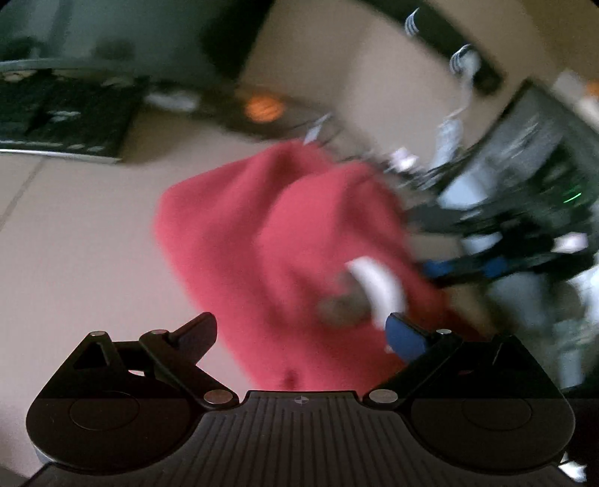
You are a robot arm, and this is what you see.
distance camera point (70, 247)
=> From the lens, point (70, 247) is about 18.7 centimetres away.
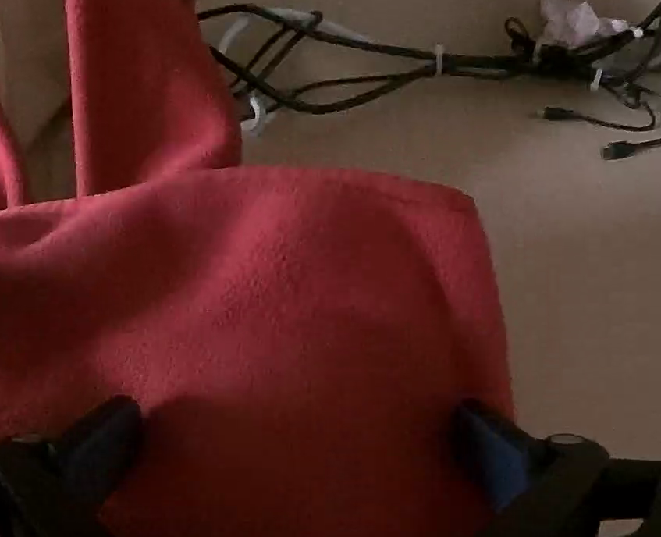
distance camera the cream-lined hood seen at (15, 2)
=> From the lens, the cream-lined hood seen at (15, 2) is about 23.6 centimetres away.
